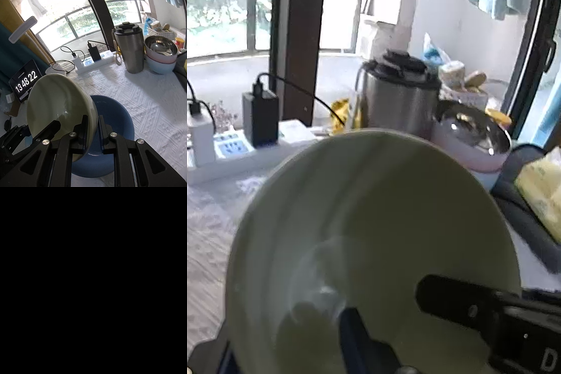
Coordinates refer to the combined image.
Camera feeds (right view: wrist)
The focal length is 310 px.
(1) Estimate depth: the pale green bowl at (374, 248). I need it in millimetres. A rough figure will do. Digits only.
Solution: 148
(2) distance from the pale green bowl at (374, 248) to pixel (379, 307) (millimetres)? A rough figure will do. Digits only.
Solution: 29
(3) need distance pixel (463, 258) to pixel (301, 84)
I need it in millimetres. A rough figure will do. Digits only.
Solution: 473
